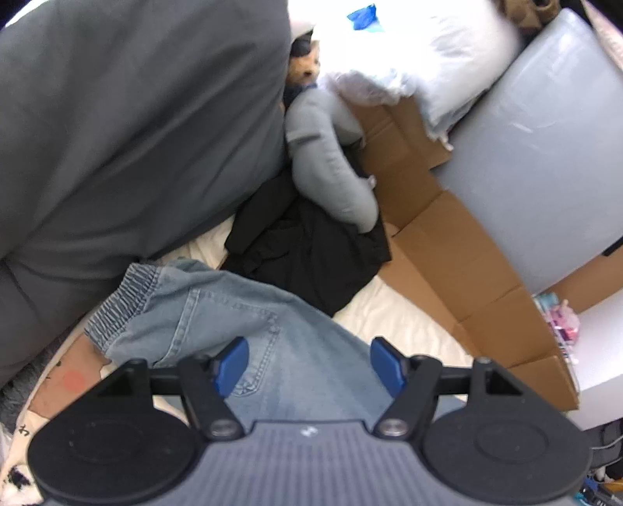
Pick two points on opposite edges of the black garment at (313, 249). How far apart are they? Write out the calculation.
Physical size ≈ 24.5 cm
Endpoints: (239, 209), (369, 280)
Apparent size = √((369 - 239)² + (280 - 209)²) = 148 px
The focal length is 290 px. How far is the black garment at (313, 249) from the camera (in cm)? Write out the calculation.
Distance from the camera = focal length · physical size / apparent size = 290 · 24.5 / 148 = 48.0 cm
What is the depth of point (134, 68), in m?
0.18
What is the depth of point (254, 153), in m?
0.38
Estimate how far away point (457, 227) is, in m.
0.60
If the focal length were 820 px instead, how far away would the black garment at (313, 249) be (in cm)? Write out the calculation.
Distance from the camera = focal length · physical size / apparent size = 820 · 24.5 / 148 = 135.7 cm
